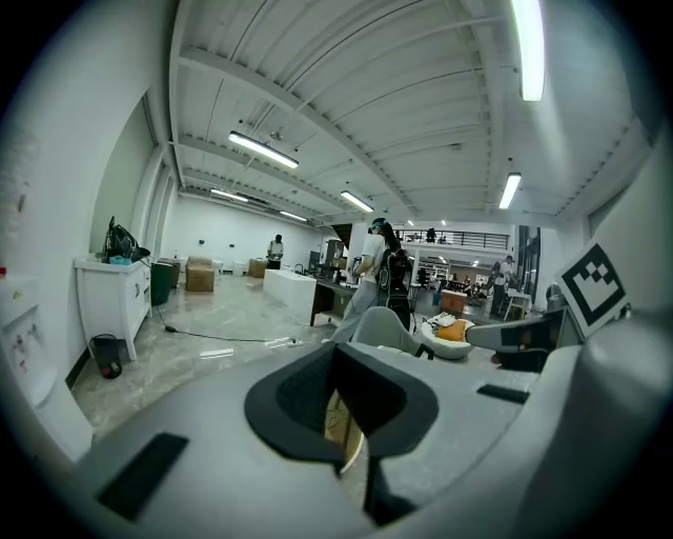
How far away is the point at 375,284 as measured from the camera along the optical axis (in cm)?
144.7

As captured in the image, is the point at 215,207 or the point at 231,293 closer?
the point at 231,293

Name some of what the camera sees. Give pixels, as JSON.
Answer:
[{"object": "table", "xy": [344, 426]}]

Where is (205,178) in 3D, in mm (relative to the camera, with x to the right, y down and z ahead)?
(-3418, -2353, 3196)

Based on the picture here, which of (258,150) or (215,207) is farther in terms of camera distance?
(215,207)

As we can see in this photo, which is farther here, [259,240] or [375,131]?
[259,240]

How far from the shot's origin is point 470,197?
2.70 metres

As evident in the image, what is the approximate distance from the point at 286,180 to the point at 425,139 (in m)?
2.86

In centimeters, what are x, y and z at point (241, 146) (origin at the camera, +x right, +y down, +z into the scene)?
(-172.0, -222.4, 226.7)

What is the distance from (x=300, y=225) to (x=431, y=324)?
4.50m

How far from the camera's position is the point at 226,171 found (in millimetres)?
3156

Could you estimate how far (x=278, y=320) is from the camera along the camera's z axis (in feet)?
7.65

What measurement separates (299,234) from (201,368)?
450.5 centimetres

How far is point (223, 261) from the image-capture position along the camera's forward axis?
14.880ft

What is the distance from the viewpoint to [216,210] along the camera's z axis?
4191 millimetres

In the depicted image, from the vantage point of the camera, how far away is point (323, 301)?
243.4 cm

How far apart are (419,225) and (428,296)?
226.1 cm

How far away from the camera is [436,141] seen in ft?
5.33
